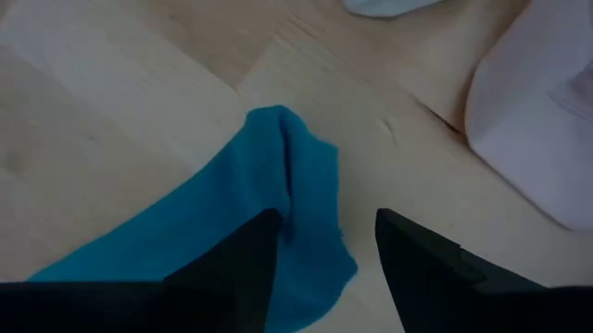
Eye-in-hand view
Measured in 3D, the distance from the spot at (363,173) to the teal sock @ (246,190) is 5.0 cm.
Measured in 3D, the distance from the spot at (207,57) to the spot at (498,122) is 12.9 cm.
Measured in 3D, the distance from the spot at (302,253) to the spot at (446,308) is 6.4 cm.
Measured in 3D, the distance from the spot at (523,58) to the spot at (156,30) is 15.9 cm.
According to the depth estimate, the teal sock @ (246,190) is 12.1 cm from the camera.
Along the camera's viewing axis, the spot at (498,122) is 12.9 cm out.
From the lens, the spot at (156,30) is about 12.9 cm away.
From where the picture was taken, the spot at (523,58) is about 12.9 cm away.
